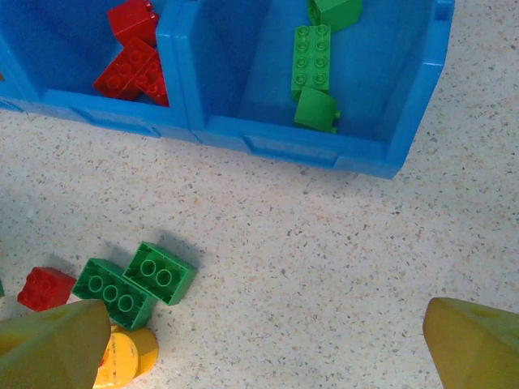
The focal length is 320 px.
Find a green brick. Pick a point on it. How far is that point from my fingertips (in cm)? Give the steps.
Where the fingertips would meet: pixel (265, 315), depth ≈ 9.3 cm
Green brick: pixel (310, 65), depth ≈ 26.9 cm
Ahead = object depth − fingertip depth = 26.9 − 9.3 = 17.6 cm
Right of the fingertips ≈ 4.1 cm
Down from the fingertips ≈ -14.7 cm
Distance = √(ahead² + right² + down²) = √(17.6² + 4.1² + (-14.7)²) = 23.3 cm
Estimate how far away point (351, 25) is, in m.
0.293
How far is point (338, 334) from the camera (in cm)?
23.8
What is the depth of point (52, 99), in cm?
26.6
